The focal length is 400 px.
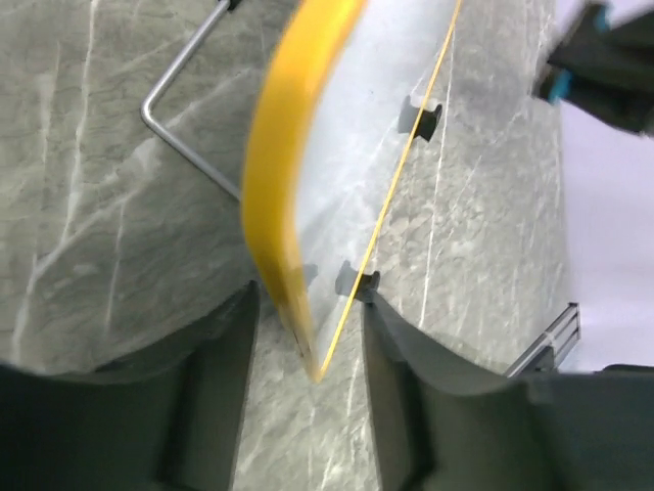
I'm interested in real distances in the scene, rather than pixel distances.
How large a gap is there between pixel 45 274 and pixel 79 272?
0.46 inches

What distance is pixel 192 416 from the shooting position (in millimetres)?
78

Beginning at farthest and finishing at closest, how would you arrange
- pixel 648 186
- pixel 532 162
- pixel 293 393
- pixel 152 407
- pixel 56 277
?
pixel 648 186
pixel 532 162
pixel 293 393
pixel 56 277
pixel 152 407

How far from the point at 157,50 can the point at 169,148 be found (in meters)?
0.045

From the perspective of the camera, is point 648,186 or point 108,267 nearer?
point 108,267

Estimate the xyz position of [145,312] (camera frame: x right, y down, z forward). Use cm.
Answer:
(-8.2, 2.9, 18.2)

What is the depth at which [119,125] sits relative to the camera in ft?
0.568

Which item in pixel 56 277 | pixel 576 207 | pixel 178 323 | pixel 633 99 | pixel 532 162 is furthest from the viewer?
pixel 576 207

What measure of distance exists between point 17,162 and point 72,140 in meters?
0.021

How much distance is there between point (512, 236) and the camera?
509 millimetres

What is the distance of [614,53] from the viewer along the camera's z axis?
0.892ft

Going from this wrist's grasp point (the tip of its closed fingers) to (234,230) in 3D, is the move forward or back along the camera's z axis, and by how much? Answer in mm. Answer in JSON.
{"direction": "forward", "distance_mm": 66}

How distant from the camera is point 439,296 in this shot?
0.375 metres

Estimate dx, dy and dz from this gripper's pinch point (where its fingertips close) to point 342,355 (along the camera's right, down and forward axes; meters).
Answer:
(0.018, 0.057, 0.129)

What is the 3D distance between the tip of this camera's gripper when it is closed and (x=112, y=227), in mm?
93

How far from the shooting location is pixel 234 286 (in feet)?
0.707

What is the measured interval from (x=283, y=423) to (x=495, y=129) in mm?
403

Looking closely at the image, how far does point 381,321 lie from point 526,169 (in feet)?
1.731

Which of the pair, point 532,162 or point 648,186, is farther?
point 648,186

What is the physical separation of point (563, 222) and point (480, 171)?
347 millimetres

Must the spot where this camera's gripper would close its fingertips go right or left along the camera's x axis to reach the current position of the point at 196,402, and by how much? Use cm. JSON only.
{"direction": "left", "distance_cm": 2.0}

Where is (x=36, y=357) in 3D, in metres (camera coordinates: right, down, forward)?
(-0.112, 0.042, 0.152)

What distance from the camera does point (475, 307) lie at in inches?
17.01

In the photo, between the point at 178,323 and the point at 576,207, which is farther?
the point at 576,207

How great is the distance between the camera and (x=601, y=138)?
2.185ft

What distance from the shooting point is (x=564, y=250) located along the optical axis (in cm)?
69.2

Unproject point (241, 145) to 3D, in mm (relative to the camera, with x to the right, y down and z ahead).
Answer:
(-46, -56, 218)
